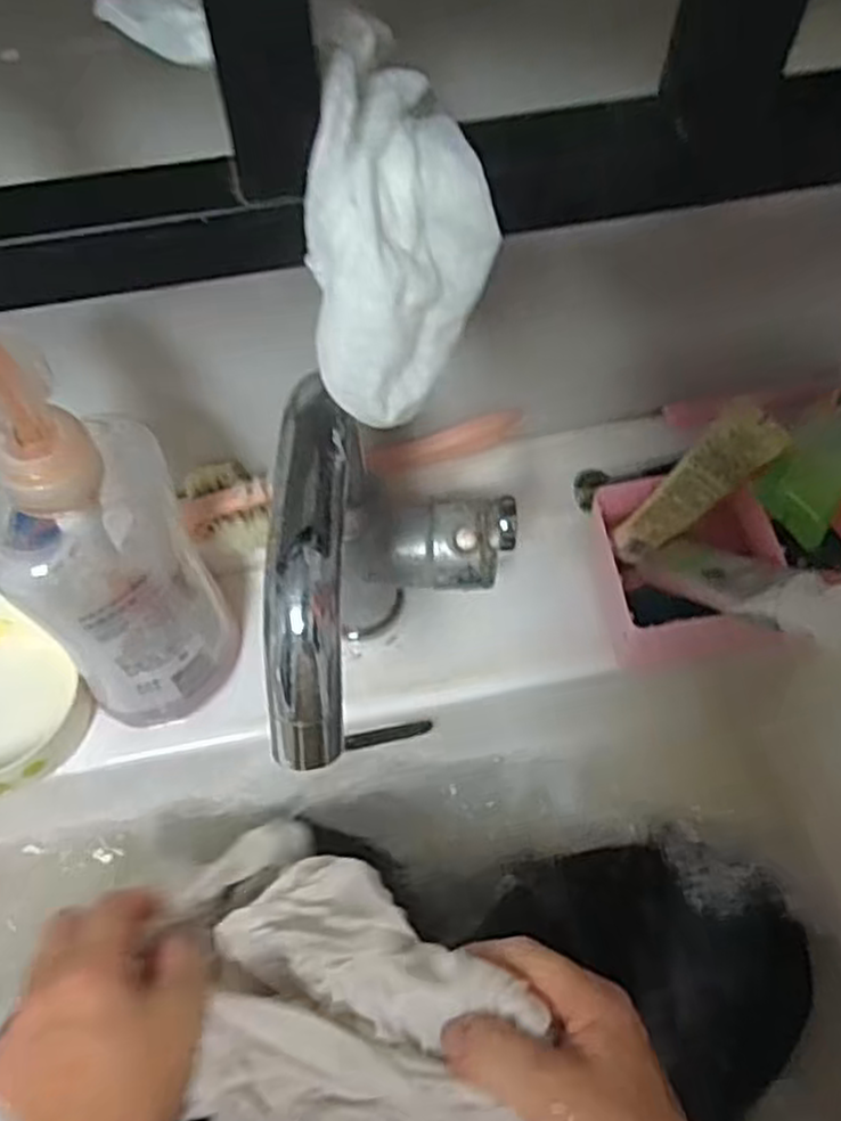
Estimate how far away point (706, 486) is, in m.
0.427
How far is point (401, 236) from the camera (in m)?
0.185
